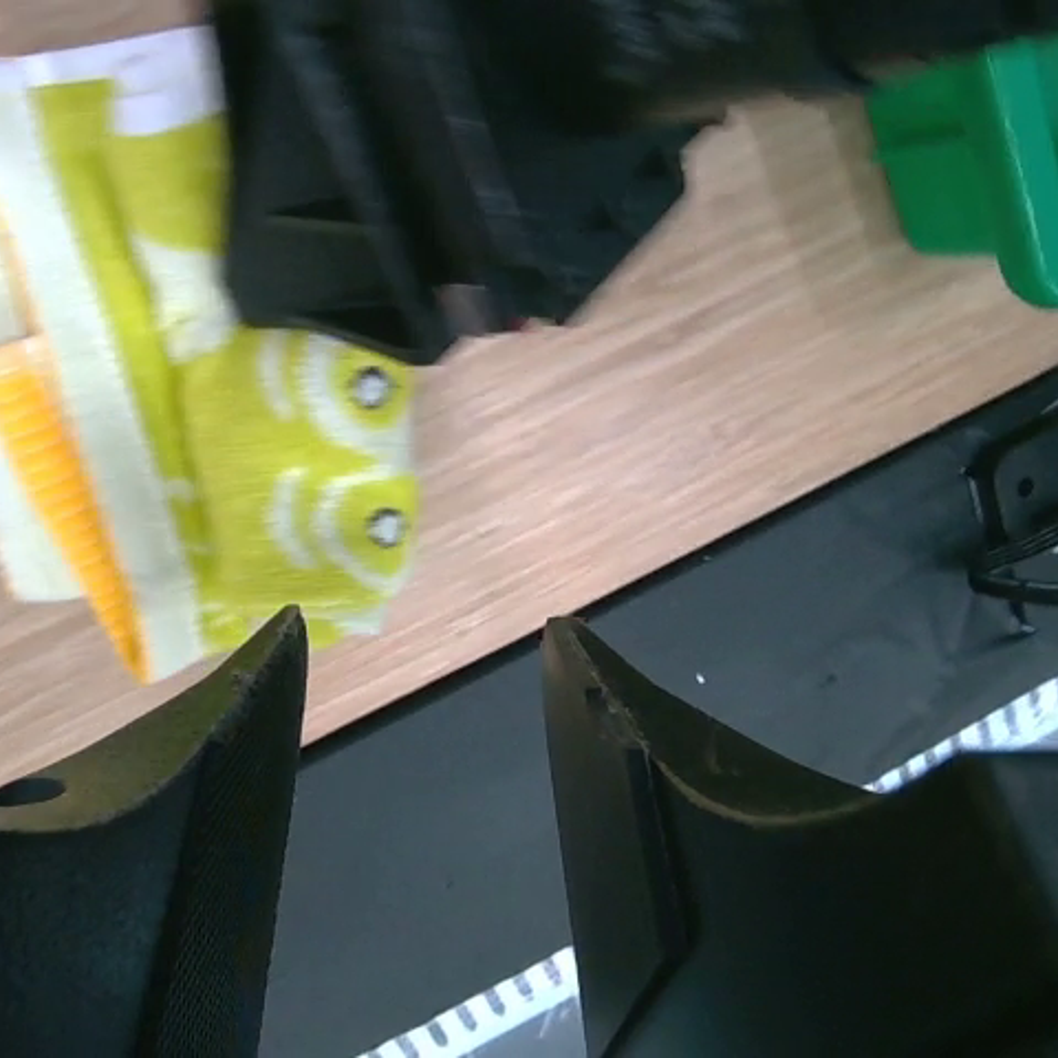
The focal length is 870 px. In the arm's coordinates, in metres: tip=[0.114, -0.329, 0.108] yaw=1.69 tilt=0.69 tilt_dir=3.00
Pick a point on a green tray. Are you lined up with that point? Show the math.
Green tray: pixel (1015, 148)
Spot straight below the gripper: (382, 560)
Offset right in the picture ≈ 0.139 m
Offset up in the picture ≈ 0.094 m
Picture right, in the arm's axes = (cos(yaw), sin(yaw)) = (cos(1.69), sin(1.69)) = (-0.119, 0.993)
Picture up, in the arm's axes = (-sin(yaw), cos(yaw)) = (-0.993, -0.119)
Move = offset right × picture right + offset up × picture up = 0.139 × (-0.119, 0.993) + 0.094 × (-0.993, -0.119) = (-0.110, 0.127) m
Goal = tip + move = (0.114, -0.329) + (-0.110, 0.127) = (0.004, -0.202) m
Distance to move = √((-0.110)² + 0.127²) = 0.168 m
Lined up (within 0.02 m)? 0.168 ≥ 0.02, so no
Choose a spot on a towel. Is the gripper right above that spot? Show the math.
Towel: pixel (192, 472)
Spot straight below the gripper: (382, 560)
Offset right in the picture ≈ -0.043 m
Offset up in the picture ≈ 0.019 m
Picture right, in the arm's axes = (cos(yaw), sin(yaw)) = (cos(1.69), sin(1.69)) = (-0.119, 0.993)
Picture up, in the arm's axes = (-sin(yaw), cos(yaw)) = (-0.993, -0.119)
Move = offset right × picture right + offset up × picture up = -0.043 × (-0.119, 0.993) + 0.019 × (-0.993, -0.119) = (-0.014, -0.045) m
Goal = tip + move = (0.114, -0.329) + (-0.014, -0.045) = (0.100, -0.374) m
Distance to move = √((-0.014)² + (-0.045)²) = 0.047 m
Lined up (within 0.02 m)? 0.047 ≥ 0.02, so no
